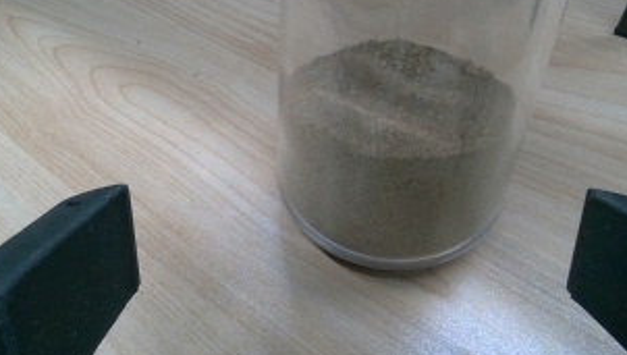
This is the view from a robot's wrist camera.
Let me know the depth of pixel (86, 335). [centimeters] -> 7.7 centimeters
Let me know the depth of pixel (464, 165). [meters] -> 0.143 meters
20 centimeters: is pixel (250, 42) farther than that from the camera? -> yes
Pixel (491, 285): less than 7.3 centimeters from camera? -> no
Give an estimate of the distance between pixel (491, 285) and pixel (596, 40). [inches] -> 8.0 inches
